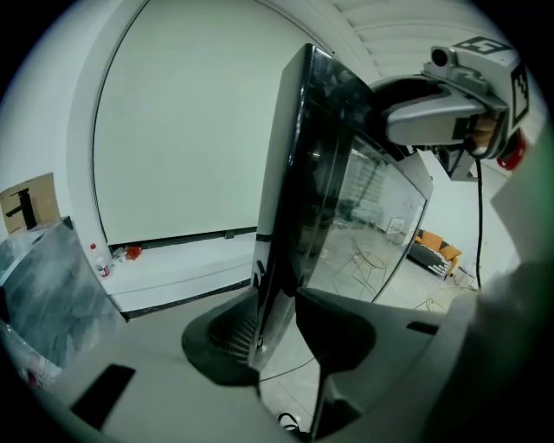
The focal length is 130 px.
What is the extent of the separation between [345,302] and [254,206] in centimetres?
103.9

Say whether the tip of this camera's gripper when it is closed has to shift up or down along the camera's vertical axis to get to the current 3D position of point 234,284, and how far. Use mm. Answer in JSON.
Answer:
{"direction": "down", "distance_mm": 465}

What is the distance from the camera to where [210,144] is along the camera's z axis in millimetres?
679

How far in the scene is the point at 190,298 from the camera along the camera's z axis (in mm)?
789

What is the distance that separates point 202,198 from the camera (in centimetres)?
78.1

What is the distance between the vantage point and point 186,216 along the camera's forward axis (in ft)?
2.488

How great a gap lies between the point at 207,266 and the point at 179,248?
271 millimetres

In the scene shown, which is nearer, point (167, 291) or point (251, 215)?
point (167, 291)

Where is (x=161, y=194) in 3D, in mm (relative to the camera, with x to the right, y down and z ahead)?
(-667, -166, 611)

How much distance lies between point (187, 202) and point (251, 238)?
604 mm

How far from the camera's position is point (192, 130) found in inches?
22.85

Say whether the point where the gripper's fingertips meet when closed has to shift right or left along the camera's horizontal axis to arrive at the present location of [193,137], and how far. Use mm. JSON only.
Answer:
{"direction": "left", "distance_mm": 483}

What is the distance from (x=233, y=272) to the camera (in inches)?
37.55

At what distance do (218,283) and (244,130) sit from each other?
3.687 ft

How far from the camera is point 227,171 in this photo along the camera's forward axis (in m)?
0.815

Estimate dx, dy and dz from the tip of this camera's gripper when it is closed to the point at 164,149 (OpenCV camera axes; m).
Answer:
(-0.616, -0.456, 0.422)

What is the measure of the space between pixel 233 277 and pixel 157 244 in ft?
2.078

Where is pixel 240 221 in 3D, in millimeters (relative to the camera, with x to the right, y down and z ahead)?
(-289, -13, 1035)

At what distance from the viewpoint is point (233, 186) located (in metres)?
0.884

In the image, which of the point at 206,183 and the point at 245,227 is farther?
the point at 245,227

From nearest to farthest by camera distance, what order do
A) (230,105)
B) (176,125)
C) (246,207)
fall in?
(176,125) < (230,105) < (246,207)

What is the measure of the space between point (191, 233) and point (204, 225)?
10.6 centimetres

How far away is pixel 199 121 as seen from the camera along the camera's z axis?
581 mm

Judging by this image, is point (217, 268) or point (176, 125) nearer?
point (176, 125)

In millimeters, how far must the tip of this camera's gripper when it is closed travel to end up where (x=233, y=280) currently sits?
1040

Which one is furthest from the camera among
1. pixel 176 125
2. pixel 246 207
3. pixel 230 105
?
pixel 246 207

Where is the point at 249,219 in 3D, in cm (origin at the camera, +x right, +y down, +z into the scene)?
(-22.2, -2.8, 108.8)
